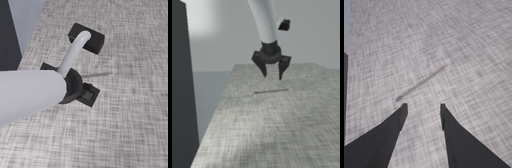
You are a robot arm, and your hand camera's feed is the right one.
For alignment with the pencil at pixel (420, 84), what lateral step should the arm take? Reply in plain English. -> 1.6 centimeters left to line up with the pencil at pixel (420, 84).
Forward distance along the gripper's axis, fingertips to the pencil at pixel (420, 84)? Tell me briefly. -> Around 10.6 centimeters forward.
